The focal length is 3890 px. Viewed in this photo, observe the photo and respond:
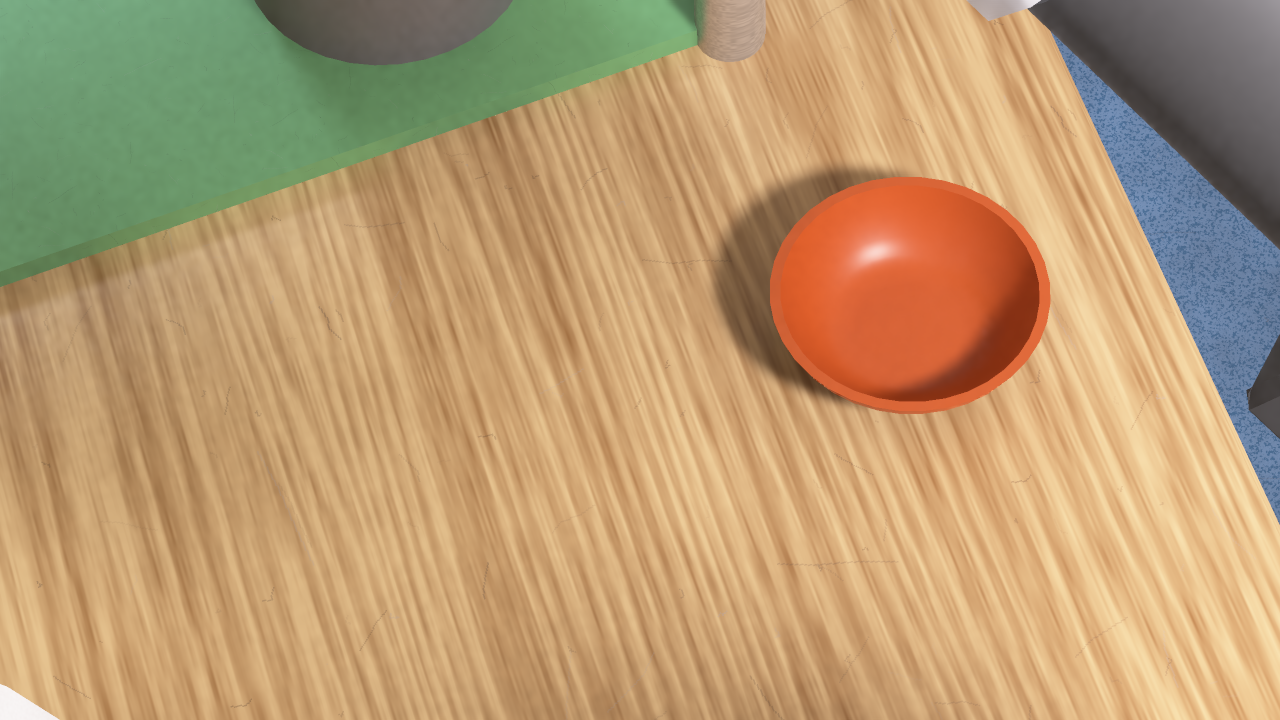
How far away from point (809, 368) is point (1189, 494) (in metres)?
0.110

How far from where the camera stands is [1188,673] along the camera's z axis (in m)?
1.036

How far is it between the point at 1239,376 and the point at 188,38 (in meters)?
1.100

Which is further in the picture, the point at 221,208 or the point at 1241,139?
the point at 221,208

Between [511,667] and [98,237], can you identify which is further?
[98,237]

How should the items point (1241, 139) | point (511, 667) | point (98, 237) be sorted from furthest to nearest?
1. point (98, 237)
2. point (511, 667)
3. point (1241, 139)

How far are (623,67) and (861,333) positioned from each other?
11.7 cm

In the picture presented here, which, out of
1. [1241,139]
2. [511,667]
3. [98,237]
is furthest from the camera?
[98,237]

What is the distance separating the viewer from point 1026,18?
3.785 feet

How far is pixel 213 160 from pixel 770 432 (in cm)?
18.3

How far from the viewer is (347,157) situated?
1.129 meters

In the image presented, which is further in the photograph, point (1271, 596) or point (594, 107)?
point (594, 107)

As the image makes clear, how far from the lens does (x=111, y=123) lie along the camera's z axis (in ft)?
3.720

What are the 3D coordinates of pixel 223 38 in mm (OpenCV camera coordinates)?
(-123, -95, 1149)

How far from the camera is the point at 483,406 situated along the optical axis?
3.566 ft

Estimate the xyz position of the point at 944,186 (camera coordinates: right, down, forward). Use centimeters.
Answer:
(8.6, -4.9, 109.4)

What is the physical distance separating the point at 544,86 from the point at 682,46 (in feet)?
0.144

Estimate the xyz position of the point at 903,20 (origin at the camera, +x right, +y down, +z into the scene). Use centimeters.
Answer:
(7.8, -10.1, 115.5)

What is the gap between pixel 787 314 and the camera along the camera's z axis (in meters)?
1.077

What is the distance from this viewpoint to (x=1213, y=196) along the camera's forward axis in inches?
86.88

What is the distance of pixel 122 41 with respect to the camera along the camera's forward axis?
1.150m

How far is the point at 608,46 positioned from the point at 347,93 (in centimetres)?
7.8

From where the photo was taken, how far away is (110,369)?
3.599 feet
